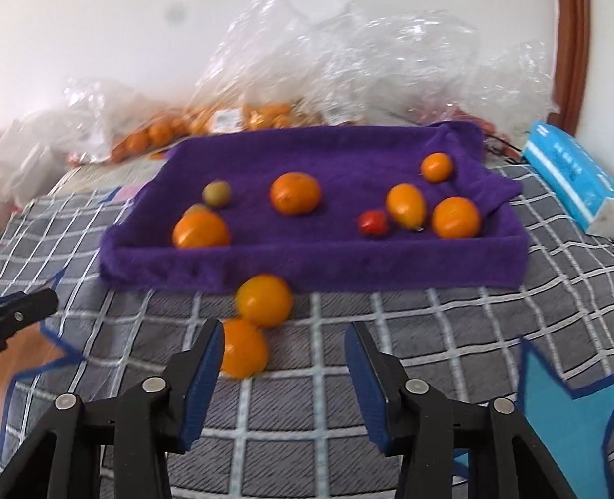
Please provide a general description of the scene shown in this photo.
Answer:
Two dark gripper fingers point towards a pair of round orange objects on a grey patterned cloth. Behind them is a purple, fabric-covered container holding several fruit-like objects, mostly orange, with one red and some greenish or brownish. Clear plastic bags, some with orange contents, lie in the background against a pale wall.
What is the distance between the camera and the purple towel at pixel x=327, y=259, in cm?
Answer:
19.6 cm.
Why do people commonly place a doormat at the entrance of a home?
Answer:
A doormat allows people to wipe dirt and moisture from their shoes before they enter.
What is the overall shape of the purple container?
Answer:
Roughly rectangular
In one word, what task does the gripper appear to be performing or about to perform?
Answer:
Grasping
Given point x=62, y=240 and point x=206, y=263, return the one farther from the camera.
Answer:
Point x=62, y=240.
